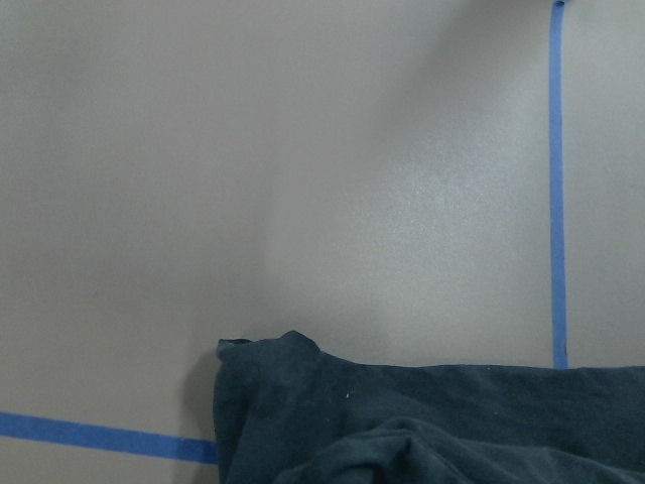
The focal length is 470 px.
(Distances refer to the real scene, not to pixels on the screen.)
As the crow flies, point (x=355, y=151) to point (x=585, y=51) is 21 cm.
As the crow flies, point (x=379, y=395) to point (x=150, y=36) is 25 cm.
As the crow flies, point (x=148, y=362) to point (x=533, y=106) is 29 cm.
The image puts point (x=148, y=362) at a depth of 23 cm.
In camera coordinates, point (x=533, y=106) has a depth of 33 cm.
The depth at point (x=355, y=151) is 29 cm.
The distance from the camera to point (x=379, y=395) is 24 cm.
